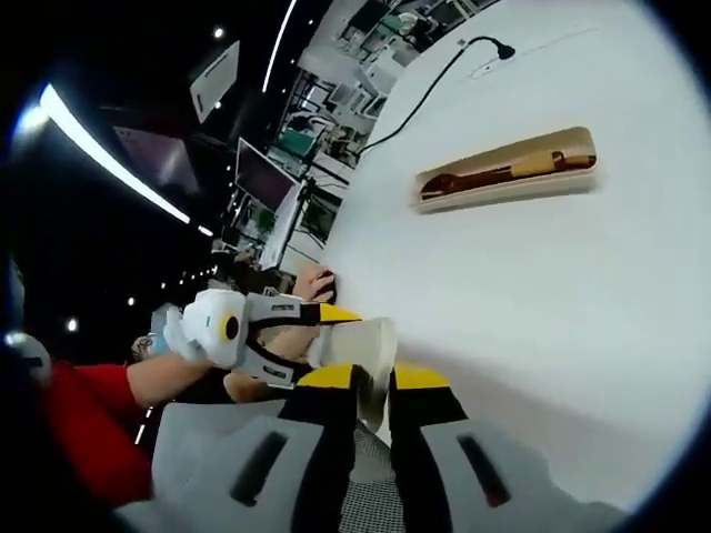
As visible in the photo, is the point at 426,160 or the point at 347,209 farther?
the point at 347,209

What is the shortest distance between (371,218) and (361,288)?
14.6cm

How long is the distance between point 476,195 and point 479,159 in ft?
0.15

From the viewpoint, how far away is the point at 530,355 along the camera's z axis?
12.7 centimetres

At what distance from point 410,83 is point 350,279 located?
0.69 metres

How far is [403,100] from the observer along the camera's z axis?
59.7cm

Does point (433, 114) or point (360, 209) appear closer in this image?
point (433, 114)

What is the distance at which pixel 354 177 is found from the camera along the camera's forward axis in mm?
661

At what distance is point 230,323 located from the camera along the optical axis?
0.598ft

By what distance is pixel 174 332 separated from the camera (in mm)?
153

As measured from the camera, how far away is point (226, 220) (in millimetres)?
4065

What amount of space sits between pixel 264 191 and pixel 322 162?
152.9cm

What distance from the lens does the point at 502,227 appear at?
0.628ft

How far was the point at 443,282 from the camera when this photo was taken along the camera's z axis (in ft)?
0.76

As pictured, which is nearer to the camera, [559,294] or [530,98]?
[559,294]

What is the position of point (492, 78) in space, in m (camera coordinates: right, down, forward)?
(0.210, -0.304, 0.268)

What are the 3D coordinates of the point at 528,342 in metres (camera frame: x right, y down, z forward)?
(0.116, 0.062, 0.133)

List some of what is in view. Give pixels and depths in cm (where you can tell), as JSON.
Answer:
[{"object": "red sleeve", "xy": [96, 418]}, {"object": "lid", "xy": [358, 342], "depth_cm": 13.5}]
